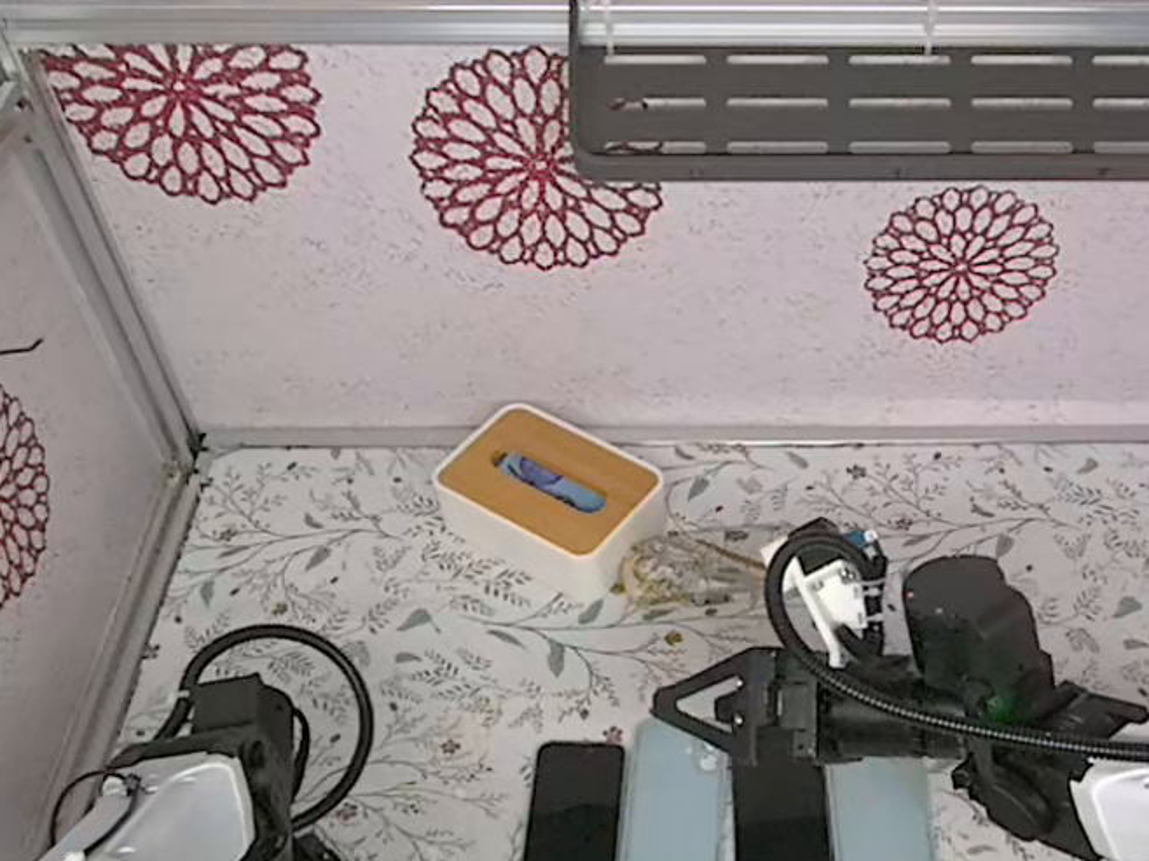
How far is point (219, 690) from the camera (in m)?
0.785
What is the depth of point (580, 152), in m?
0.906
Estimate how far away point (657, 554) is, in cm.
110.0
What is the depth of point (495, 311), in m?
1.169
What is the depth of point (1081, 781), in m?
0.643
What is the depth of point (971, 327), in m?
1.201
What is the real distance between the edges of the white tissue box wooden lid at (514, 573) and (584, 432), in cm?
15.0
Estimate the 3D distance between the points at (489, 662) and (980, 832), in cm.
41.9
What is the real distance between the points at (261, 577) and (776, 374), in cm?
50.2
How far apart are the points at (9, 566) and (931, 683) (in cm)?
73.1
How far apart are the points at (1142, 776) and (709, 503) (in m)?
0.631
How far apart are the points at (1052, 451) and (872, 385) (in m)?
0.183
